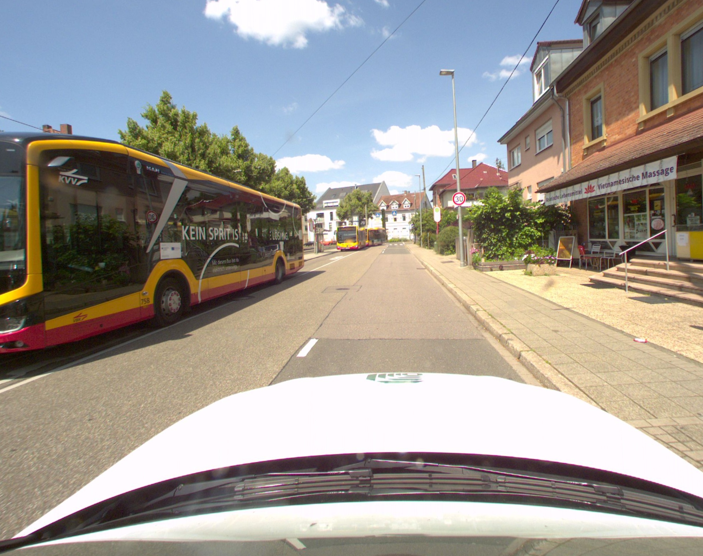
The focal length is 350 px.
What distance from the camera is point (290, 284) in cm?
1303

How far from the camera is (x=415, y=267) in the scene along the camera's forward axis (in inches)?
719

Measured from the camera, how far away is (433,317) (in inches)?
266

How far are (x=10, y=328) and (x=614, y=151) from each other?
1401cm

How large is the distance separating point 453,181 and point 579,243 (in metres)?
37.8

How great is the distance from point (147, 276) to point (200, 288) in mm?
1494

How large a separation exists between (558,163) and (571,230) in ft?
12.2

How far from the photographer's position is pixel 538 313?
6.01m

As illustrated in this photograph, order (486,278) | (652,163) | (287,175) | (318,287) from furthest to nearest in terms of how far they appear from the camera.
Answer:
(287,175), (318,287), (486,278), (652,163)

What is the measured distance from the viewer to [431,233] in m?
37.4

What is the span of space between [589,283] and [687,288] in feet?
8.58

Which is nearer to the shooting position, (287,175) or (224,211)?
(224,211)

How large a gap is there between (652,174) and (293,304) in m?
9.11

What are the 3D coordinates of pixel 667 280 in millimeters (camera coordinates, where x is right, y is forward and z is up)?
(6682, 6643, -80)

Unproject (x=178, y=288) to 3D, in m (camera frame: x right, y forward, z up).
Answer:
(-3.48, 7.54, -0.17)

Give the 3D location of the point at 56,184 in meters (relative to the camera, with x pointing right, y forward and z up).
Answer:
(-3.77, 4.80, 1.21)

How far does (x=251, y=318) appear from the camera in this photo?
747 centimetres

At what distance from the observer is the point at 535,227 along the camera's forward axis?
531 inches

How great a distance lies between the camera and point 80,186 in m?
5.22

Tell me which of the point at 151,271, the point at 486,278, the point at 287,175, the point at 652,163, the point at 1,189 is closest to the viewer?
the point at 1,189

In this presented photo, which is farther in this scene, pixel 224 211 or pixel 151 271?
pixel 224 211

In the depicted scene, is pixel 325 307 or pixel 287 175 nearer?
pixel 325 307

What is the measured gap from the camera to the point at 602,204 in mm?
11100
